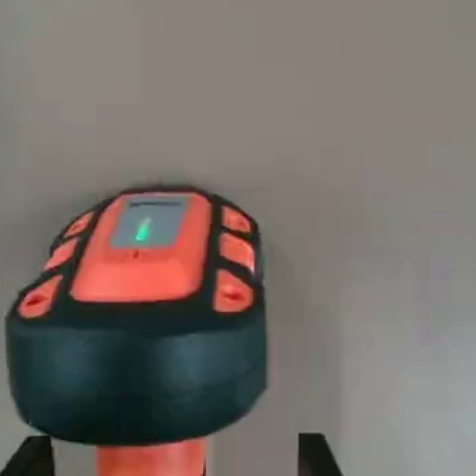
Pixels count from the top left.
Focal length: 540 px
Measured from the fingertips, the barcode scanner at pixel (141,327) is 0.051 m away.
